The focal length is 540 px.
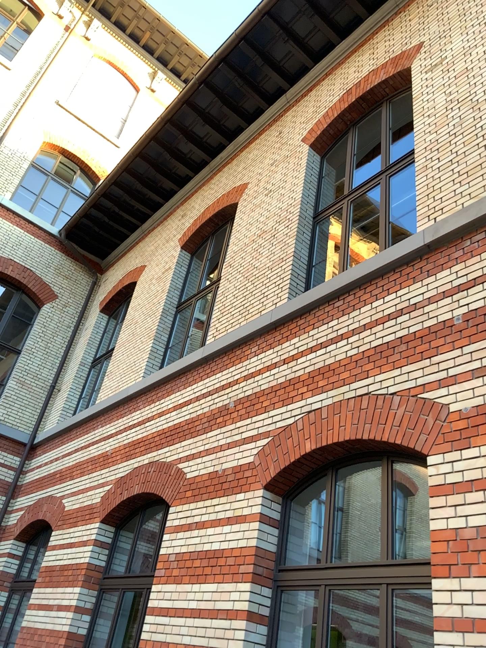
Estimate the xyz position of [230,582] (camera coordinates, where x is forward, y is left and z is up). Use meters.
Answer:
(4.81, 0.11, -2.37)

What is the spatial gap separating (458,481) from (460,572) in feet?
1.76

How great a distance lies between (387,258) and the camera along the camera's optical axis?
495cm

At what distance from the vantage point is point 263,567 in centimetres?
452

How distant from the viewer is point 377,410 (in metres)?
4.30

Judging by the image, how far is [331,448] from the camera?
4.55 meters

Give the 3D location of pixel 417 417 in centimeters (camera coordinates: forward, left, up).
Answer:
(395, -129, -74)

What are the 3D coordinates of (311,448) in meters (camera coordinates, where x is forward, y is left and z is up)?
(4.66, -0.60, -1.13)

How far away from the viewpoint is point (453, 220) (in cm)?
447

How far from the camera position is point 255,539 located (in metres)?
4.64

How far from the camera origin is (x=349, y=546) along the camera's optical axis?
4305mm

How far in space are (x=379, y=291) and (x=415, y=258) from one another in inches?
16.7

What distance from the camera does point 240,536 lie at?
4.83m

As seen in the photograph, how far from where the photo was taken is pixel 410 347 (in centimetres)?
436

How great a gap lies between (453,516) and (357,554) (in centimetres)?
114
